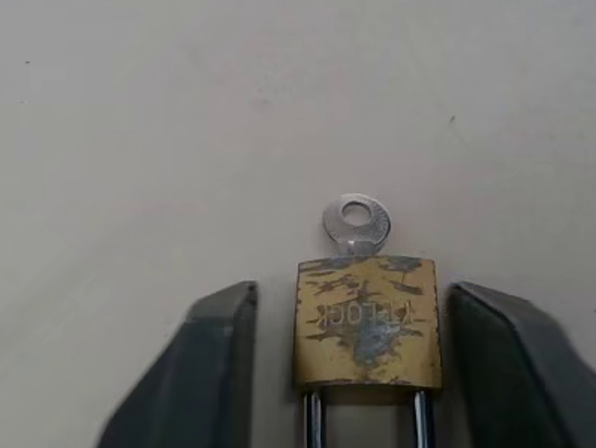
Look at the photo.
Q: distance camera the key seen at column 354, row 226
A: About 11 cm
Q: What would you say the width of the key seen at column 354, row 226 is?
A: About 1 cm
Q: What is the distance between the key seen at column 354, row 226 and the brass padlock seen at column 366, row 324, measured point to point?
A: About 2 cm
